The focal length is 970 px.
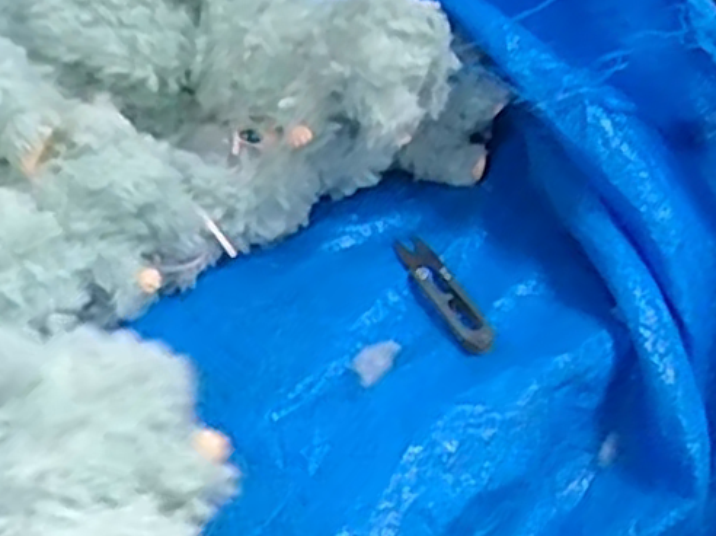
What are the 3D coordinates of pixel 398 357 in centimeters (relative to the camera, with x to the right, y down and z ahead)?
(2.0, 4.4, 47.6)

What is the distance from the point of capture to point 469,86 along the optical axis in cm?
57.7

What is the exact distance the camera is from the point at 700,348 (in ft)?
1.708

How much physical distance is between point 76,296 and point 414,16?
0.711ft

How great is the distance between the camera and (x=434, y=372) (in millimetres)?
474

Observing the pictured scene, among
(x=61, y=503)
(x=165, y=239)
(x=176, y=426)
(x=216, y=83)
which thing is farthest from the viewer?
(x=216, y=83)

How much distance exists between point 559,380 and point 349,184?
0.604 feet

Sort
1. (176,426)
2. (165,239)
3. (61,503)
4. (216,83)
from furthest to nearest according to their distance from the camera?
(216,83)
(165,239)
(176,426)
(61,503)

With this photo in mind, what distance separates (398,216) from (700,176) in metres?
0.183

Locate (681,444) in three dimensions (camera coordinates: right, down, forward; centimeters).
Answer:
(16.2, 8.8, 46.9)

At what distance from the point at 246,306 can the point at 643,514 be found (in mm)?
224

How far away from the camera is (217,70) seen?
1.734ft

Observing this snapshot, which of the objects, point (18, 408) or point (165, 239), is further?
point (165, 239)

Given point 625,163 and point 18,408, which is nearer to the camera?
point 18,408

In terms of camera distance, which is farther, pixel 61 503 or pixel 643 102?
pixel 643 102

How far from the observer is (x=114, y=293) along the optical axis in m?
0.473

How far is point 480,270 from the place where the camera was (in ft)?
1.785

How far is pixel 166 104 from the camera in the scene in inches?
21.82

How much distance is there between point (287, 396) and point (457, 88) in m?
0.226

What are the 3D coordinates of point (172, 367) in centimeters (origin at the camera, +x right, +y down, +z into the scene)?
(-7.1, 3.9, 38.3)

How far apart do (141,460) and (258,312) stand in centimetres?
17.1

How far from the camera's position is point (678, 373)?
0.483m

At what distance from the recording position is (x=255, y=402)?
0.451 m
